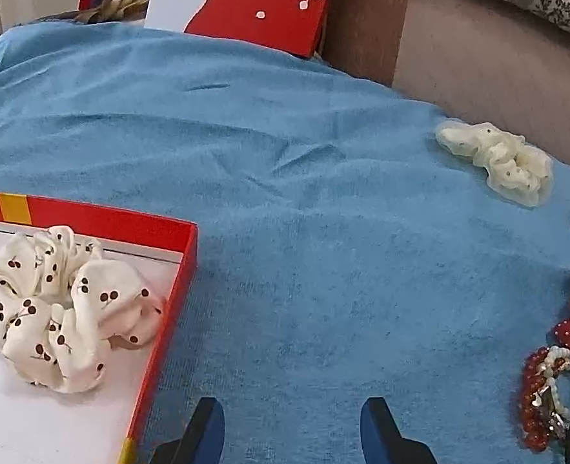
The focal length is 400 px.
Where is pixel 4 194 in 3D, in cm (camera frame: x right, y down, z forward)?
(-16.8, -3.1, 19.6)

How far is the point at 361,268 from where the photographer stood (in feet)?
0.740

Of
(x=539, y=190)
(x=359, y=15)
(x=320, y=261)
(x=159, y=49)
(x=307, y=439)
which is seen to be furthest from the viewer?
(x=359, y=15)

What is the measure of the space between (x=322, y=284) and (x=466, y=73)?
40.8cm

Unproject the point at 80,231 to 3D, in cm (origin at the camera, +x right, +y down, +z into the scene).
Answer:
(-11.6, -0.5, 20.5)

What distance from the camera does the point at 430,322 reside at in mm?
204

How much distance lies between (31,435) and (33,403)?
0.015 m

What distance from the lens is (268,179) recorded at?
279mm

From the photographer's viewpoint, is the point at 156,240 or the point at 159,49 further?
the point at 159,49

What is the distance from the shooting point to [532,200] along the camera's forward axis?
1.062 feet

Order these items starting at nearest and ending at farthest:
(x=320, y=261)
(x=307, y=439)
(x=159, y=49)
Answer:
1. (x=307, y=439)
2. (x=320, y=261)
3. (x=159, y=49)

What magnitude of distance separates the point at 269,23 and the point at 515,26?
32.0cm

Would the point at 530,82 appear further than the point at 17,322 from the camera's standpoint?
Yes

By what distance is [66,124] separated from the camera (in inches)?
12.36

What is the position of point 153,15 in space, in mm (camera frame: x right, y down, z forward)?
(-173, -299, 459)

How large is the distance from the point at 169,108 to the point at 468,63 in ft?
1.231

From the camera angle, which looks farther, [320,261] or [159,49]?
[159,49]

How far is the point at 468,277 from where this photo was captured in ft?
0.766

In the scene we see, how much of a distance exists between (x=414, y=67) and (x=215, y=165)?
13.26 inches

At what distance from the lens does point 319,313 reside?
0.200 m

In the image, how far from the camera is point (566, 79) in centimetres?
42.0

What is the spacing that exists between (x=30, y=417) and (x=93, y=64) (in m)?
0.413

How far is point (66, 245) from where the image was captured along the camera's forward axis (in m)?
0.164
